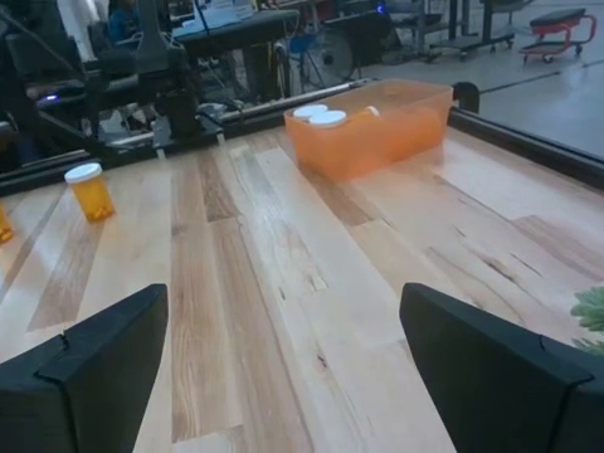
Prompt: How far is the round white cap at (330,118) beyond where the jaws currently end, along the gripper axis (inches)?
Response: 16.3

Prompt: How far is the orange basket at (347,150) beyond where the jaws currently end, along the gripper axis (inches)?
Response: 15.3

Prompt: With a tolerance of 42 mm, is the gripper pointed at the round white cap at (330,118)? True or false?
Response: False.

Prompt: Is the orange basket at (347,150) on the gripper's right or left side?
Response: right

